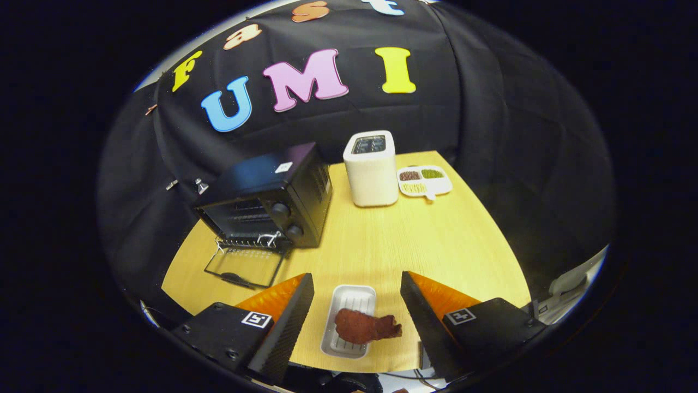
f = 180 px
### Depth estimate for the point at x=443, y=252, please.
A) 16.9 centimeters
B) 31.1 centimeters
B)

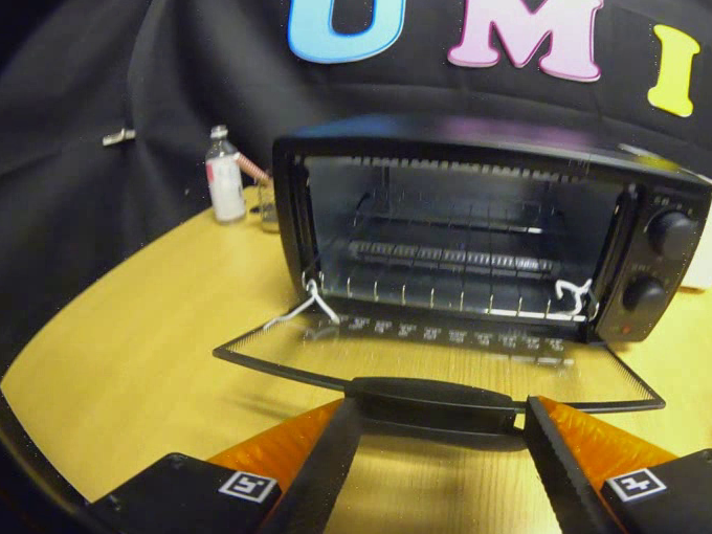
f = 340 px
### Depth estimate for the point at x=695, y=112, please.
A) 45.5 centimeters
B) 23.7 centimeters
A)

